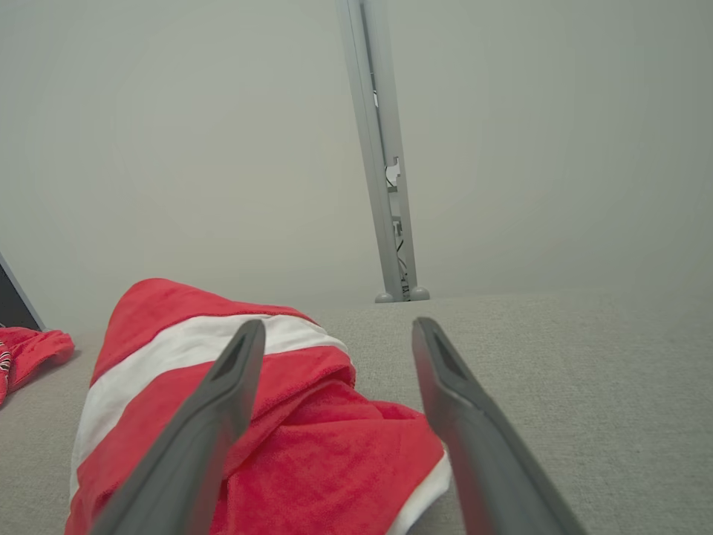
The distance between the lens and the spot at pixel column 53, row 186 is 30.3 inches.
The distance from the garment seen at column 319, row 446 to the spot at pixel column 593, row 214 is 26.0 inches.
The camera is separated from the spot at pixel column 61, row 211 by 31.2 inches.
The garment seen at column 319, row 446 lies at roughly 6.5 inches from the camera.
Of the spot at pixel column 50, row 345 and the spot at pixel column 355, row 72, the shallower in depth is the spot at pixel column 50, row 345.
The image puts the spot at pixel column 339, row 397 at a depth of 7.8 inches.
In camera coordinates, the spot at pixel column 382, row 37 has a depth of 23.7 inches.
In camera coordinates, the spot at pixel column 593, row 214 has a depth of 25.4 inches.
